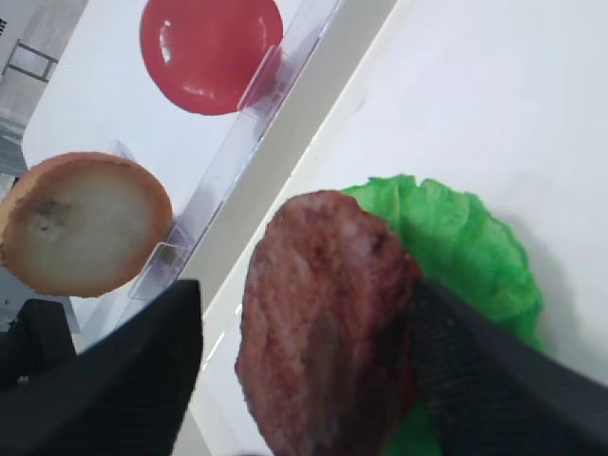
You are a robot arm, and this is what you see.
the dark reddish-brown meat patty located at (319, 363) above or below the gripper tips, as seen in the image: below
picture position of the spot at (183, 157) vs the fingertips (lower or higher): higher
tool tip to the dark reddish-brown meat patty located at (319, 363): 1.4 centimetres
